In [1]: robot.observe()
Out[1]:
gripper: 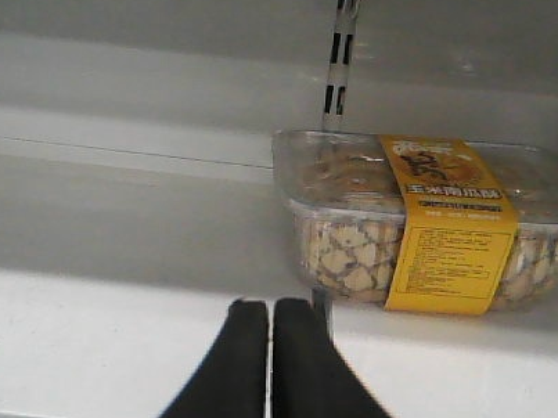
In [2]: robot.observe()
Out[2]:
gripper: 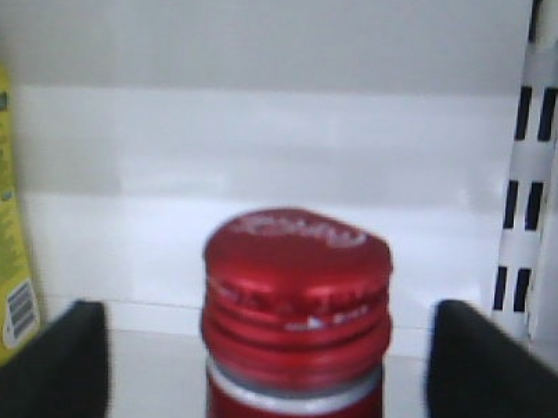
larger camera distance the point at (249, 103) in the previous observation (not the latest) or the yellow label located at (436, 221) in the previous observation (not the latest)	The point at (249, 103) in the previous observation (not the latest).
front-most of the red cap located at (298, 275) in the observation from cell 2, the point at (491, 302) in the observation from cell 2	The red cap located at (298, 275) in the observation from cell 2.
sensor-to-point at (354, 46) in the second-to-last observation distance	62.3 cm.
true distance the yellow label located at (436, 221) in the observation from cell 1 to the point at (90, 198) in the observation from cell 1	32.9 cm.
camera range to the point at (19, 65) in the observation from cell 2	36.1 cm.
